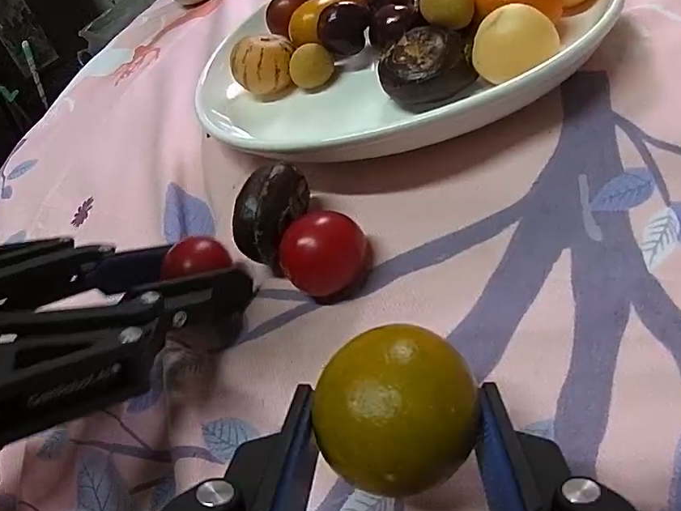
| more remote of the dark purple fruit at (427,66) and the red tomato at (323,249) | dark purple fruit |
| the red tomato at (323,249) physical width (millimeters) | 31 |
| the red tomato at (323,249) / the small tan fruit at (517,37) distance (millimeters) | 117 |
